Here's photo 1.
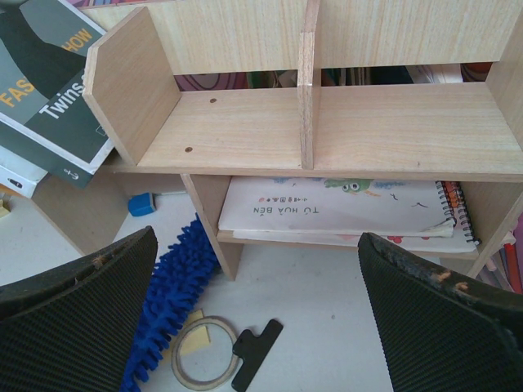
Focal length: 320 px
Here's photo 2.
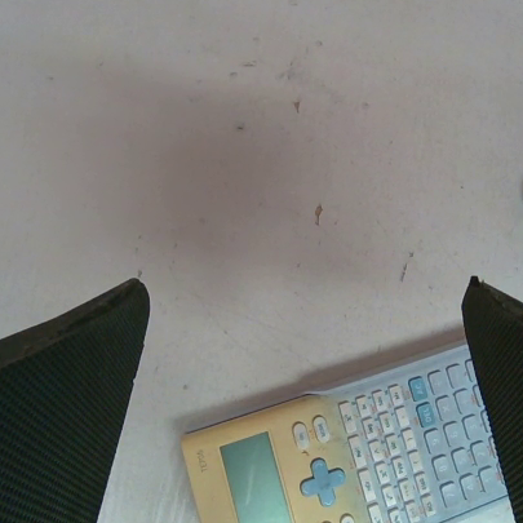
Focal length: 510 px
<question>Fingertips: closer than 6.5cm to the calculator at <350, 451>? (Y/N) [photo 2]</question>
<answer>N</answer>
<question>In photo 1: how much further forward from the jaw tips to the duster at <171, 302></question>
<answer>8.3cm</answer>
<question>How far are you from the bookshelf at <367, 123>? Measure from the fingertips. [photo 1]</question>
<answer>23.9cm</answer>
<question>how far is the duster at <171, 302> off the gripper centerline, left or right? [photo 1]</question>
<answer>Left 11.5cm</answer>
